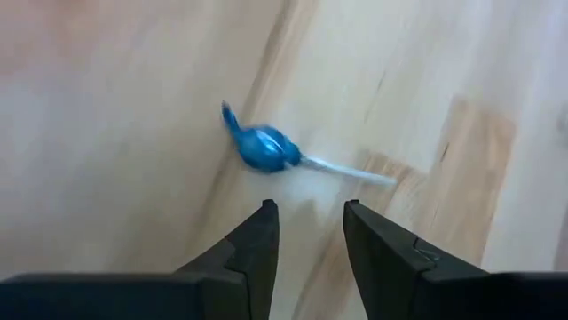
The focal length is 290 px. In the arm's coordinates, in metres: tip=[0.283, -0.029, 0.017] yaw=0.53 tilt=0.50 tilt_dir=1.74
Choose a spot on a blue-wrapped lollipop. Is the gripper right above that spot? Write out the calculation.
Blue-wrapped lollipop: pixel (264, 147)
Spot straight below the gripper: (298, 210)
Offset right in the image ≈ -0.017 m
Offset up in the image ≈ 0.028 m
Image right, in the arm's axes = (cos(yaw), sin(yaw)) = (cos(0.53), sin(0.53)) = (0.863, 0.506)
Image up, in the arm's axes = (-sin(yaw), cos(yaw)) = (-0.506, 0.863)
Move = offset right × image right + offset up × image up = -0.017 × (0.863, 0.506) + 0.028 × (-0.506, 0.863) = (-0.029, 0.016) m
Target = tip + move = (0.283, -0.029) + (-0.029, 0.016) = (0.254, -0.013) m
Length of the move = √((-0.029)² + 0.016²) = 0.033 m
Lined up (within 0.02 m)? 0.033 ≥ 0.02, so no
